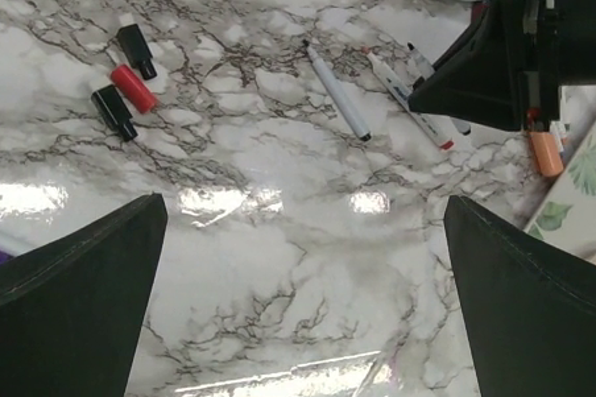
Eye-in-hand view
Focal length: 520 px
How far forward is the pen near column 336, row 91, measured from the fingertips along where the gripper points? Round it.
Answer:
0.19 m.
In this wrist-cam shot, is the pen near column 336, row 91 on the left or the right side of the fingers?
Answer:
Right.
